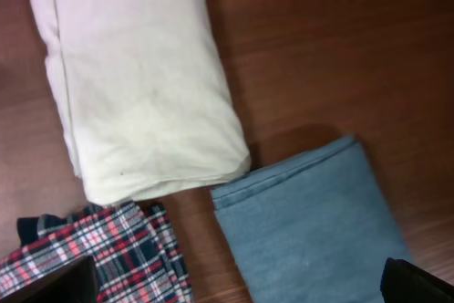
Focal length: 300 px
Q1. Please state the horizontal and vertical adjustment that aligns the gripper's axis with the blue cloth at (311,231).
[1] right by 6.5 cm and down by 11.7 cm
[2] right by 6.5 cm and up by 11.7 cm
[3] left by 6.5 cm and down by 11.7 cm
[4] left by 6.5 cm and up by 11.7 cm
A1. 1

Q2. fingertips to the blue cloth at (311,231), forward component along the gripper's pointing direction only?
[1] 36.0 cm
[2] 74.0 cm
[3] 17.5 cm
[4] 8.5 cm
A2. 3

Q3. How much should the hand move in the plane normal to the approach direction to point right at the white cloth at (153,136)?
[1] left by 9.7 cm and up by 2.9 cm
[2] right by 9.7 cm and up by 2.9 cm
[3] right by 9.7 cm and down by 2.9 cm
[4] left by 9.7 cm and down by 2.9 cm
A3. 4

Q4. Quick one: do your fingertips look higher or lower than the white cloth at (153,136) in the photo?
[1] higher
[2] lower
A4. 2

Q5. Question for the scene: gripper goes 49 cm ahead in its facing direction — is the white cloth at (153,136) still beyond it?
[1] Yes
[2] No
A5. 2

